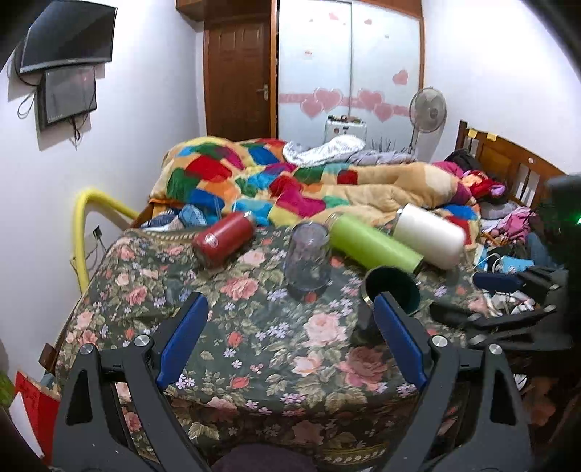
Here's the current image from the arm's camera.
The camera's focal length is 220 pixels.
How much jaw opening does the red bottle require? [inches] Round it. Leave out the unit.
2
